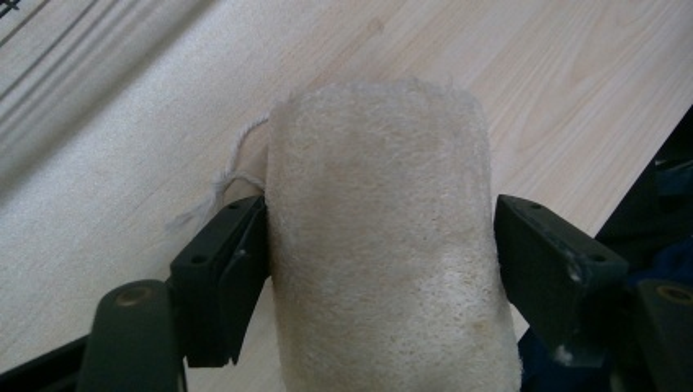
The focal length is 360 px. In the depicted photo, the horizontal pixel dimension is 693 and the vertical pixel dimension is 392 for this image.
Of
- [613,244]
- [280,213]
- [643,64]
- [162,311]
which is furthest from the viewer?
[613,244]

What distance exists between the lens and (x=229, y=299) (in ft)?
0.232

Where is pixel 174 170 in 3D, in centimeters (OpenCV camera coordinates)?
(-5.2, -0.8, 10.8)

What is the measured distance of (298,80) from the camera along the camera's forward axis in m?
0.117

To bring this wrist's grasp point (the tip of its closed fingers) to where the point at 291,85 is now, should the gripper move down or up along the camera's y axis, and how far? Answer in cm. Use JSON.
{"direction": "up", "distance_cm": 4.3}

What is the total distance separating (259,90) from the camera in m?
0.113

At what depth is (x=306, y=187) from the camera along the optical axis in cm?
8.2

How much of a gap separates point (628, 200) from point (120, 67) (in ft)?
1.044

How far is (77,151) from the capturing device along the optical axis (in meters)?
0.098

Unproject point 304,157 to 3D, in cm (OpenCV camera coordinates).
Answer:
(-0.9, -0.9, 8.2)

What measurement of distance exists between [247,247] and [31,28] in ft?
0.268

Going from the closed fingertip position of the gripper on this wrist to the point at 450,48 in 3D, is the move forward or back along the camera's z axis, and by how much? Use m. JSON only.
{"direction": "forward", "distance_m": 0.023}

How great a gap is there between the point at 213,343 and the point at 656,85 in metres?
0.232

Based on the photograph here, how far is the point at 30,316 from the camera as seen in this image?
3.92 inches

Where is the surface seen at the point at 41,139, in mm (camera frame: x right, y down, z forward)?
(-82, -15, 95)

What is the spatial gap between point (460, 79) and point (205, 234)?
4.41 inches

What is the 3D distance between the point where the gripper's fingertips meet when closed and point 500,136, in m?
0.074

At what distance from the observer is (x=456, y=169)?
0.081 metres

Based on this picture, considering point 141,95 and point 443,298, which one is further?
point 141,95

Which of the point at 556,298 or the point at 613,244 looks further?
the point at 613,244

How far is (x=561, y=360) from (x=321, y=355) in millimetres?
49

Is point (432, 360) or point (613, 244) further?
point (613, 244)

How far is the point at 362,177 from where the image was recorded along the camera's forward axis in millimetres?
79

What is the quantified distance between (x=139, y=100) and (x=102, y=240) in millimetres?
43

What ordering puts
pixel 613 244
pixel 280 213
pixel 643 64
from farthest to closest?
pixel 613 244 → pixel 643 64 → pixel 280 213

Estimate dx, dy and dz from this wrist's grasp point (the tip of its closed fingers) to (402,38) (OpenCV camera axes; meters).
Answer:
(0.010, -0.064, 0.016)

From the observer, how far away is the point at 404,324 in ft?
0.246
